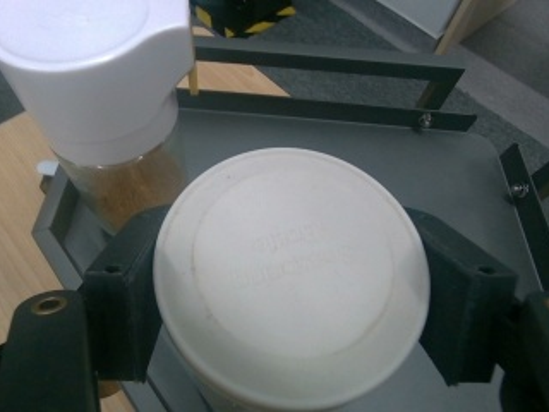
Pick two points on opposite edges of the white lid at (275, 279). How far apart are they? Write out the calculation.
True span ≈ 5.7 cm
Endpoints: (155, 279), (428, 279)
Span in pixels = 428 - 155 = 273 px
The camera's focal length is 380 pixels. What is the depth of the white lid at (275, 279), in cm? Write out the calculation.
Depth = focal length * true span / span in pixels = 380 * 5.7 / 273 = 7.9 cm
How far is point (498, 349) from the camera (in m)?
0.072
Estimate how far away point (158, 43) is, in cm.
12.5
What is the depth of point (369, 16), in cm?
157.1
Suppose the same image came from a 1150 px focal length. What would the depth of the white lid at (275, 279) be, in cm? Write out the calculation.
Depth = focal length * true span / span in pixels = 1150 * 5.7 / 273 = 24.0 cm
